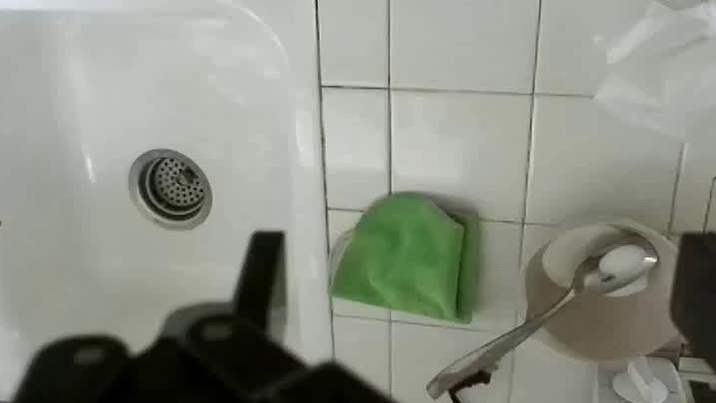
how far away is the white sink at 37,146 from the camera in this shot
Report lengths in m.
0.841 metres
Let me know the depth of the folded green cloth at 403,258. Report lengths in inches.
24.6 inches
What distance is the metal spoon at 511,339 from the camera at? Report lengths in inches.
22.6 inches
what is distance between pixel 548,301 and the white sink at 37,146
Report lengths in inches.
23.7 inches
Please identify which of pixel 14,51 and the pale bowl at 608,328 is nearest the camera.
the pale bowl at 608,328
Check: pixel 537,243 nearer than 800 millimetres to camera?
yep
